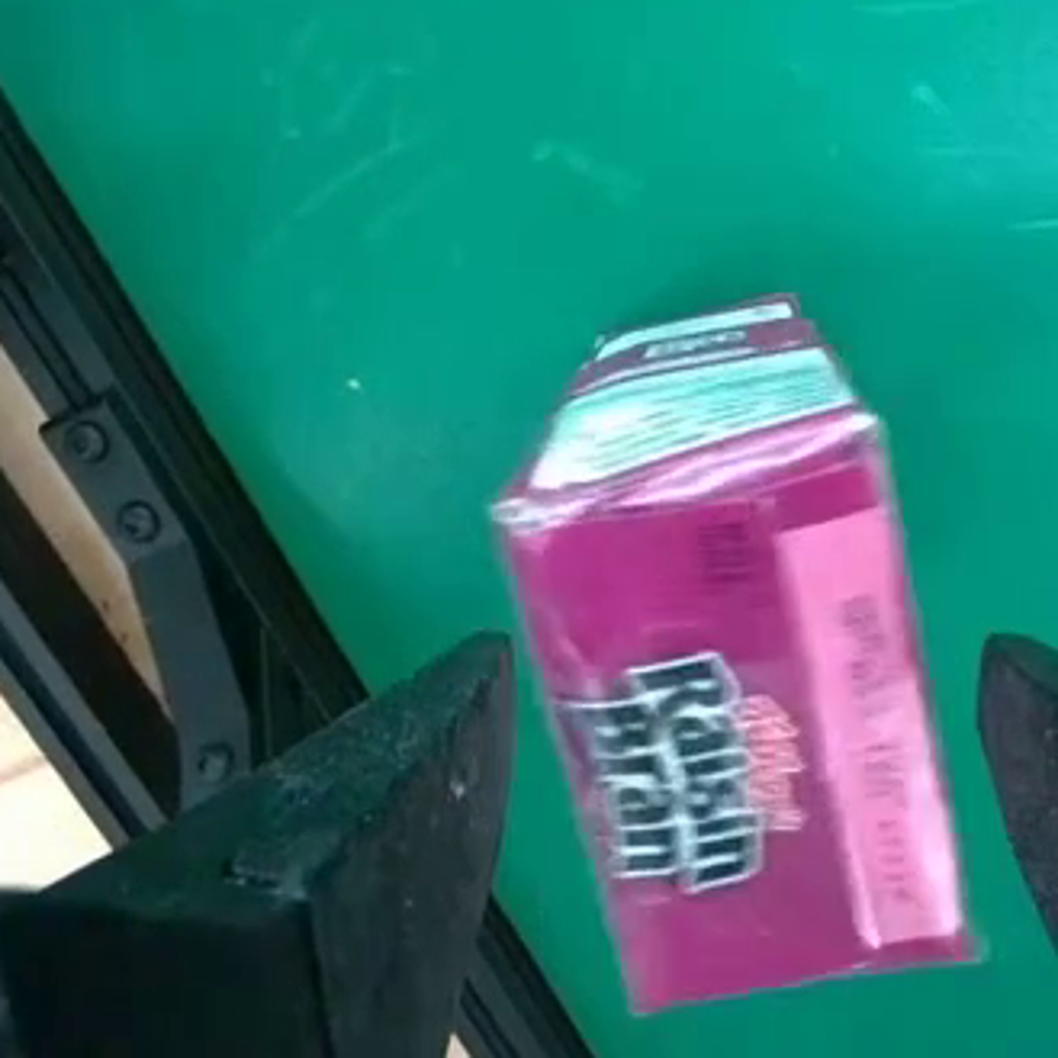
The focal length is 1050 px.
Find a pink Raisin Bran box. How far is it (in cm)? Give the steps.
Location: (693, 516)
Endpoints: (548, 689), (915, 619)
Size in the image = √((915 − 548)² + (689 − 619)²) = 374 px
Actual size ≈ 3.9 cm
Depth = focal length × actual size ÷ size in the image = 1050 × 3.9 ÷ 374 = 10.9 cm
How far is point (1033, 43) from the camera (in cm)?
20.0
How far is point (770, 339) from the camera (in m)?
0.157
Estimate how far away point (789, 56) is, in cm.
20.4
